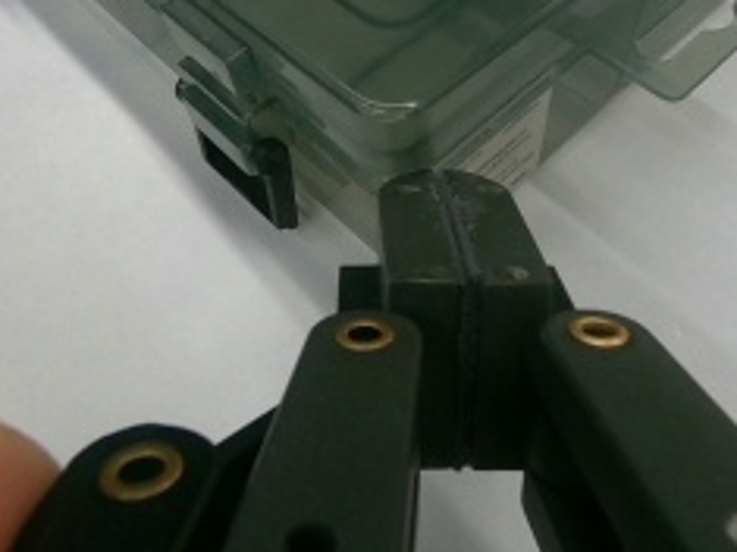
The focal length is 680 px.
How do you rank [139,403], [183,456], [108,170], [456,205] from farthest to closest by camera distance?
[108,170] > [139,403] > [456,205] > [183,456]

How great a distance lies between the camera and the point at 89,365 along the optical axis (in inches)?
5.17

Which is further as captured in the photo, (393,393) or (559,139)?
(559,139)

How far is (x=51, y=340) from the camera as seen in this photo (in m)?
0.135

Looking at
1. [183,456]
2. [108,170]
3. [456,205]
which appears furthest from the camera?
[108,170]

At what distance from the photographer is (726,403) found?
117 mm

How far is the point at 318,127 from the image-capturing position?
0.110m

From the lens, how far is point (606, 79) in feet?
0.443

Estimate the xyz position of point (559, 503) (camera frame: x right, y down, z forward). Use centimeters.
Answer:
(2.1, 2.5, 7.4)

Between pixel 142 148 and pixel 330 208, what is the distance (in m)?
0.049

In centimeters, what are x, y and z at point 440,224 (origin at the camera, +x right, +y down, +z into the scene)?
(0.9, -0.7, 8.7)

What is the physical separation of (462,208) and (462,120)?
1.8cm

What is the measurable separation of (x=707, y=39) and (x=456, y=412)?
0.079m

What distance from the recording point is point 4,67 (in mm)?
172

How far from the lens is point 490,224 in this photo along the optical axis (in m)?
0.088

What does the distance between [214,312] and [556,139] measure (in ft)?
0.253

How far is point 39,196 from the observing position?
0.498 ft

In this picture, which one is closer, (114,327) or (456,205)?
(456,205)

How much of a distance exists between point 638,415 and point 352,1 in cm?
7.8

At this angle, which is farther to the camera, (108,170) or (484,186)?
(108,170)

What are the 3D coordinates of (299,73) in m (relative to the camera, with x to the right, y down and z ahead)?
(-0.010, -0.030, 0.102)

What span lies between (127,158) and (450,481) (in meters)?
0.099

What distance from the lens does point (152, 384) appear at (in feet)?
0.420
